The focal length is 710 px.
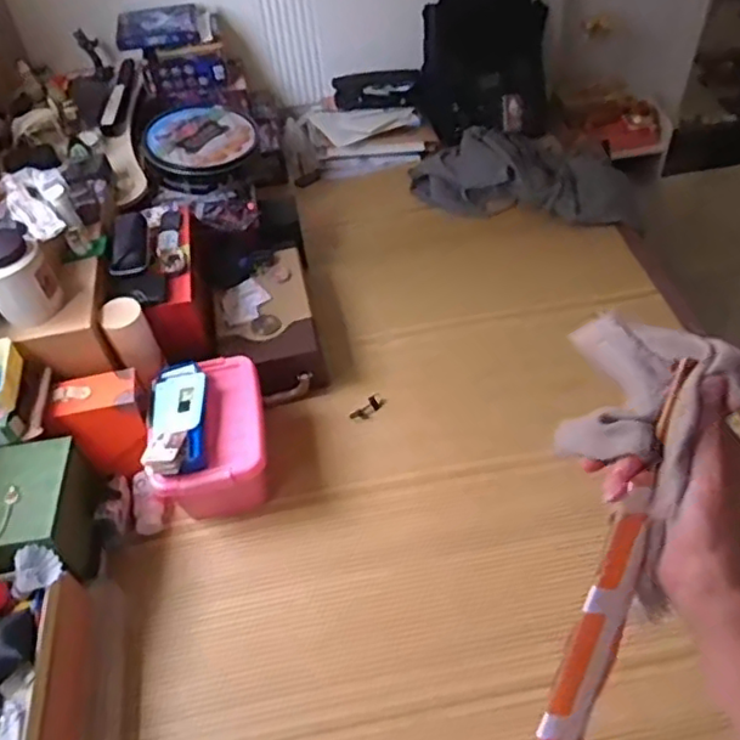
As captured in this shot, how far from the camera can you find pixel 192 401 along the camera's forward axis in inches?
47.79

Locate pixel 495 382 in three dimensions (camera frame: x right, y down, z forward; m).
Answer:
(0.239, 0.023, 1.366)

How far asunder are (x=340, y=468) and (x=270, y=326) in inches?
12.55

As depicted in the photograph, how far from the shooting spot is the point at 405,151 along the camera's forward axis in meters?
1.904

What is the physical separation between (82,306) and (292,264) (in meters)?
0.471

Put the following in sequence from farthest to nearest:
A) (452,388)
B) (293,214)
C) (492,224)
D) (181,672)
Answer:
(492,224), (293,214), (452,388), (181,672)

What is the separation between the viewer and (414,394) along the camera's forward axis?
138.5 centimetres

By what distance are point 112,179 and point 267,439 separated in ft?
2.104

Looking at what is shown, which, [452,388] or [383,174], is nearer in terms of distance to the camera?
[452,388]

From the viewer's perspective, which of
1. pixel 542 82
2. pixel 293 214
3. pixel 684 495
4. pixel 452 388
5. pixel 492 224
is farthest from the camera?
pixel 542 82

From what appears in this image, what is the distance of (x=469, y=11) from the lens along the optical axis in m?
1.875

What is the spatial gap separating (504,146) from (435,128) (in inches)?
8.91

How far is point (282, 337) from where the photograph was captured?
4.671 ft

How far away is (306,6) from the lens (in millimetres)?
1818

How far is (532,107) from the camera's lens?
199.7 centimetres

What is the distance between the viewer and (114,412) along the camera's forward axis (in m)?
1.181

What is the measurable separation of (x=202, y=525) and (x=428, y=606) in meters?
0.422

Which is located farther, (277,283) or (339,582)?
(277,283)

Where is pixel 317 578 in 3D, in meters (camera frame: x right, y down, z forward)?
(-0.088, 0.350, 1.195)

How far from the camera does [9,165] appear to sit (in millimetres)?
1615

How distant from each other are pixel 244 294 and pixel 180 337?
0.696 ft

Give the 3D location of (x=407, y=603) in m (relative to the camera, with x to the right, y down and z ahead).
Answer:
(0.061, 0.378, 1.158)

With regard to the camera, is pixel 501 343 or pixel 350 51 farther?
pixel 350 51
